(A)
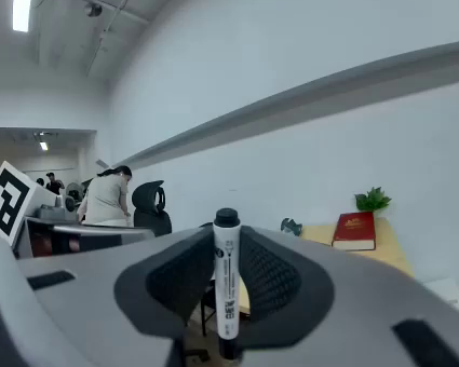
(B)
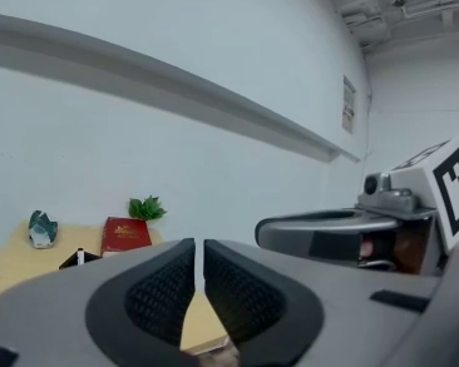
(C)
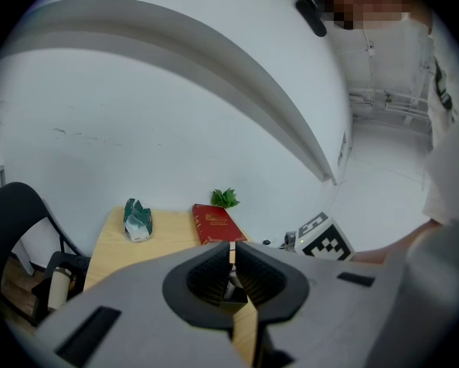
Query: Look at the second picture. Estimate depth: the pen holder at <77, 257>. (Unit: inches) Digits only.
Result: 15
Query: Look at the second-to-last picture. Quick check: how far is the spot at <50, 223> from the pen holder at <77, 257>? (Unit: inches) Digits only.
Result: 13
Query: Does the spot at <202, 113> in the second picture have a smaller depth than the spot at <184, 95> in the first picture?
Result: yep
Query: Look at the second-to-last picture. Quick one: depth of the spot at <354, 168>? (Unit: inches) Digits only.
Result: 90
